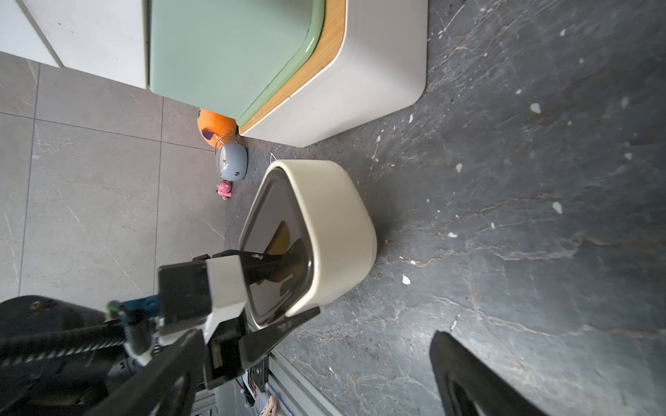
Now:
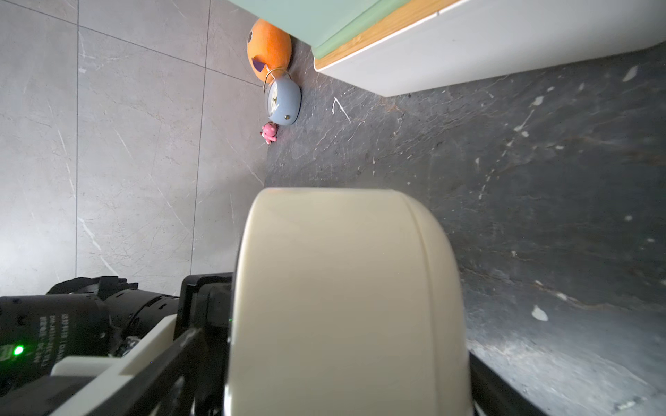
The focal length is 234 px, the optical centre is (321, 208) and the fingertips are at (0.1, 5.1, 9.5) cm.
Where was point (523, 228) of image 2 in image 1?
[387, 222]
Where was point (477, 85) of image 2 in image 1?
[349, 132]
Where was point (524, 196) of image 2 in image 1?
[384, 200]
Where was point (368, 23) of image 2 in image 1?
[261, 103]
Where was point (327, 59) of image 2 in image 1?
[245, 126]
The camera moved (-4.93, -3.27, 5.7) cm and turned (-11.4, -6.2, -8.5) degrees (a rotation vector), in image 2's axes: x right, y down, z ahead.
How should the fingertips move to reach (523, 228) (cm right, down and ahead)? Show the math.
Match in image 1: (387, 222)
Lens distortion: small
Without the rotation = (387, 222) rotated by (11.4, 6.2, 8.5) degrees = (416, 187)
Disparity in x = 416 - 523 = -107 px
Pixels from centre = 416 - 321 = 95 px
Depth = (focal length × move right - pixels from centre × move ahead) / disparity = (234 × (-4.93) - 95 × 5.7) / (-107) = (-1153.62 - 541.5) / (-107) = -1695.12 / (-107) = 15.8 cm
Right of the camera ≈ 13.8 cm
Down from the camera ≈ 1.3 cm
From the fingertips = (right, down, depth) - fingertips = (13.8, 1.3, 15.8) - (0.1, 5.1, 9.5) = (13.7, -3.8, 6.3) cm
Between the fingers? no
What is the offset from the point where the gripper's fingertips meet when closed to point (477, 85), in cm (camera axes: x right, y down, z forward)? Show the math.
Match in image 1: (349, 132)
Lens distortion: small
Without the rotation = (349, 132) rotated by (11.4, 6.2, 8.5) degrees = (395, 82)
Disparity in x = 395 - 477 = -82 px
Pixels from centre = 395 - 321 = 74 px
Depth = (focal length × move right - pixels from centre × move ahead) / disparity = (234 × (-4.93) - 74 × 5.7) / (-82) = (-1153.62 - 421.8) / (-82) = -1575.42 / (-82) = 19.2 cm
Right of the camera ≈ 12.9 cm
Down from the camera ≈ -9.4 cm
From the fingertips = (right, down, depth) - fingertips = (12.9, -9.4, 19.2) - (0.1, 5.1, 9.5) = (12.8, -14.5, 9.7) cm
Between the fingers? no
